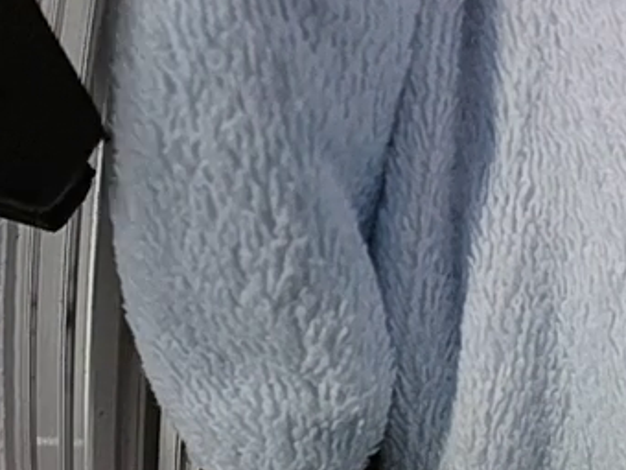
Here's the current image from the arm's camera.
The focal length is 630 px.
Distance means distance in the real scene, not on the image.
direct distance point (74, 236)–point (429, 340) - 13.3cm
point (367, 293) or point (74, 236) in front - point (367, 293)
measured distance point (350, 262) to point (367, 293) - 0.5cm
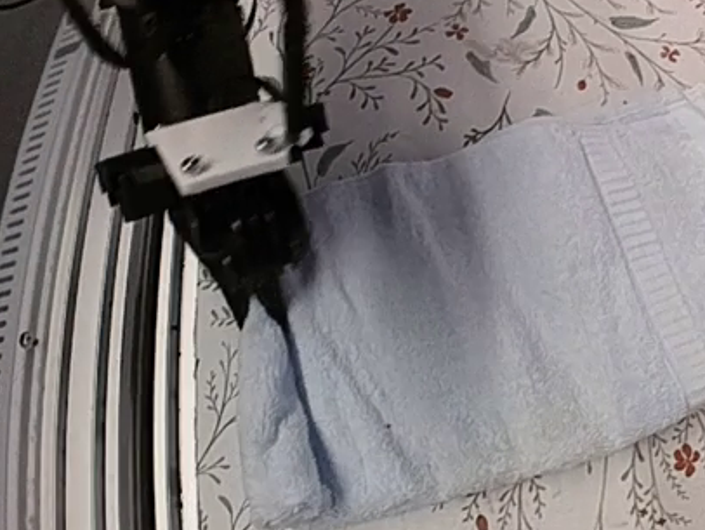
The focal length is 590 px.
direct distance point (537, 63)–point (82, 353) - 32.8cm
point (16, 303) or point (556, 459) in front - point (556, 459)
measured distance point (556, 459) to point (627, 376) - 5.3cm
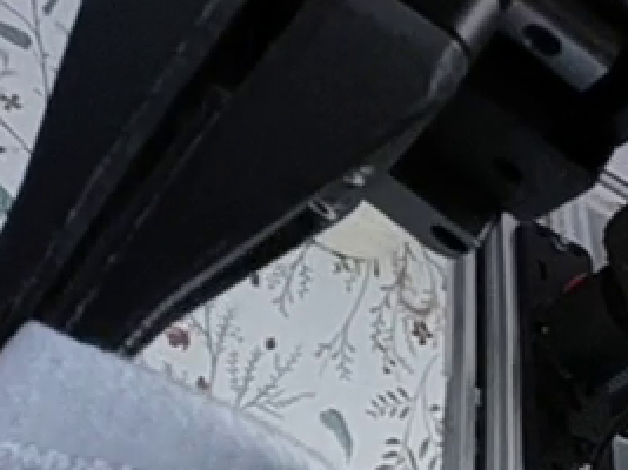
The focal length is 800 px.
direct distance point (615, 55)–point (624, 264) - 35.0cm
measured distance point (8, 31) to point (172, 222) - 37.4cm
